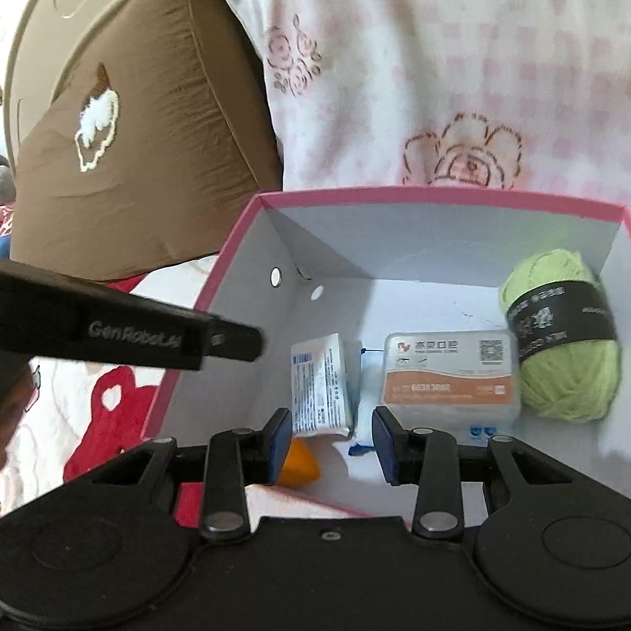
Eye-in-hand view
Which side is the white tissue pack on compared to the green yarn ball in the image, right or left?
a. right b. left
b

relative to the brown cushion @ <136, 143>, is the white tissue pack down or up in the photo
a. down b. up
a

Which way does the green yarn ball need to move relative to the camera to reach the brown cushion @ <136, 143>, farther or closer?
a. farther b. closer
a

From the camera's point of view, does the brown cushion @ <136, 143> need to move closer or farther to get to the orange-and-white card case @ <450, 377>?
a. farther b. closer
b

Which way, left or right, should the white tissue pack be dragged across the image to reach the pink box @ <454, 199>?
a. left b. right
b

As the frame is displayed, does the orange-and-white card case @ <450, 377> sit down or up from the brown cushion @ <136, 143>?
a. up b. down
b

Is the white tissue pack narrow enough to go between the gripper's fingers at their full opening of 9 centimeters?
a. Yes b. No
a

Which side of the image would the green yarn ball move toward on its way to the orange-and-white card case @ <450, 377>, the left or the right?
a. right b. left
b

